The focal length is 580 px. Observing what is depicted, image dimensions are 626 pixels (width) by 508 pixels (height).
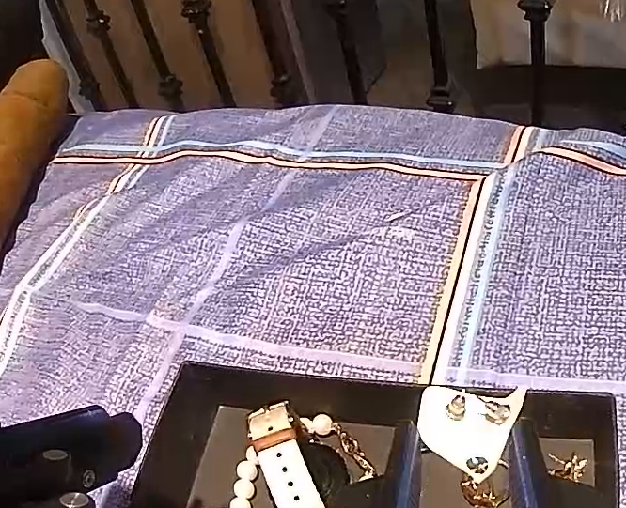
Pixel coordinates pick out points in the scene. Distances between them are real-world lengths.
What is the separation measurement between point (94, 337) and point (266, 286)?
0.121 m

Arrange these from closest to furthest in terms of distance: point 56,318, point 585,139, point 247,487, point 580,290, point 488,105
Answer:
point 247,487, point 580,290, point 585,139, point 56,318, point 488,105

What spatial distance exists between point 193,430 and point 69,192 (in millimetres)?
307

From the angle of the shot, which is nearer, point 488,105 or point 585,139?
point 585,139

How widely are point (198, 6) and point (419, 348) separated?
60.9cm

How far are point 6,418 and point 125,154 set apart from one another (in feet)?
0.837

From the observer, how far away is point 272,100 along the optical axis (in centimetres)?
79.5

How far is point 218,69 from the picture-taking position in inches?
31.32

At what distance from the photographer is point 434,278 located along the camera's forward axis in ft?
1.034

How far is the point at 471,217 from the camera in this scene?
0.325 metres

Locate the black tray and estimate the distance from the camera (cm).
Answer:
[163,461], 25.1 cm

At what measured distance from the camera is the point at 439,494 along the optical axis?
234mm

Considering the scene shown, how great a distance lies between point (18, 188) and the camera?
0.475 meters

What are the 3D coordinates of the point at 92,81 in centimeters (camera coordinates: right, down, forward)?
(-41.4, -30.9, 97.1)

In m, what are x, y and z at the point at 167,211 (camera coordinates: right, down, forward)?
(-0.109, -0.032, 0.423)

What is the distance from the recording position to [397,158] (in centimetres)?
39.2

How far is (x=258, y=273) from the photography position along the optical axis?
1.136ft

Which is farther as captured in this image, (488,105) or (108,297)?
(488,105)

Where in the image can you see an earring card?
(468,423)
